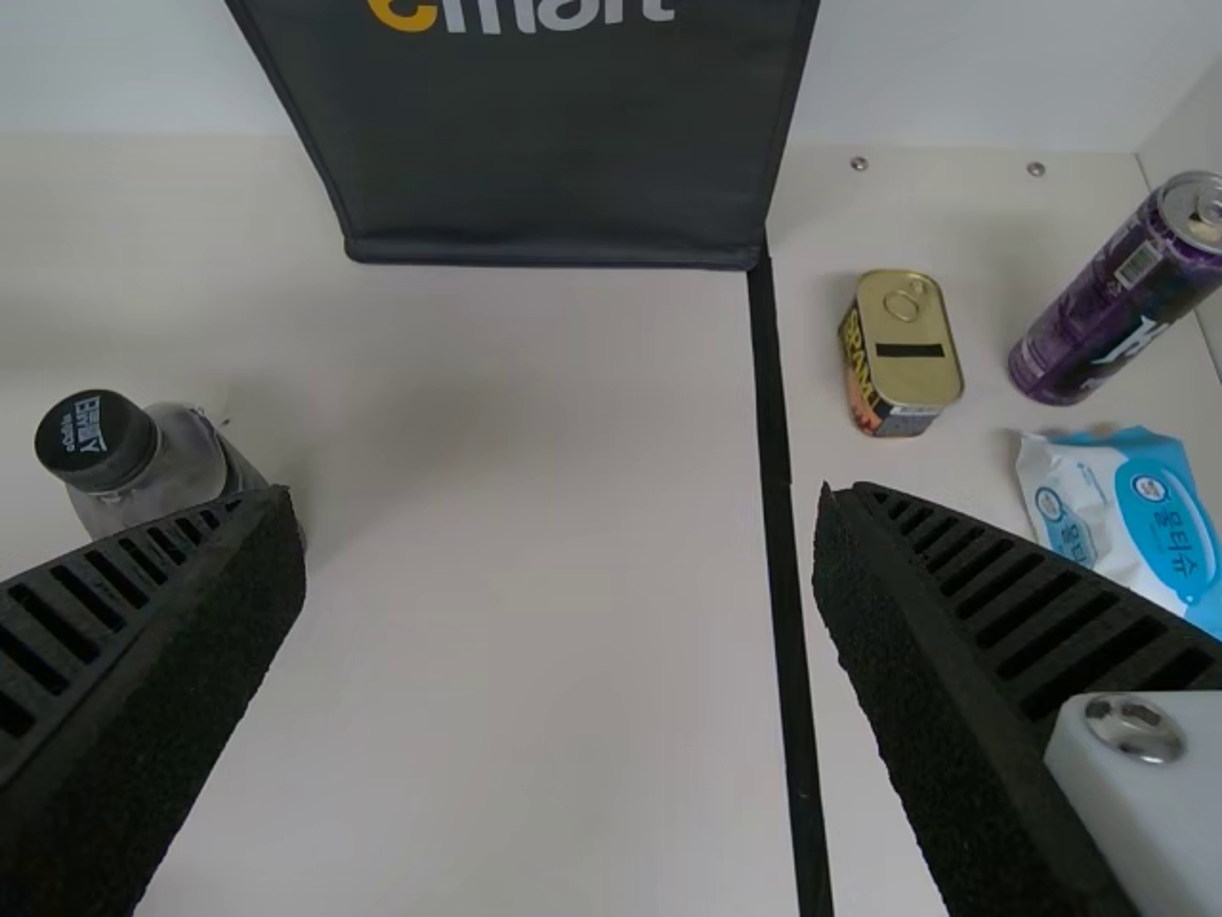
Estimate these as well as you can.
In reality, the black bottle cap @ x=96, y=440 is 4.1 centimetres wide.
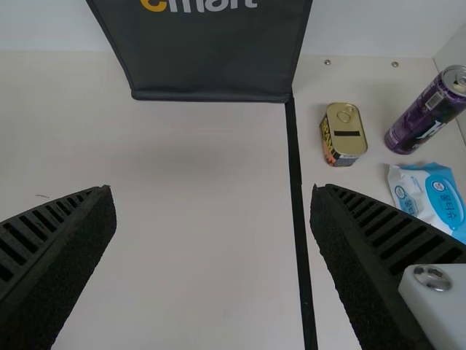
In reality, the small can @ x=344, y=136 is 6.3 centimetres wide.
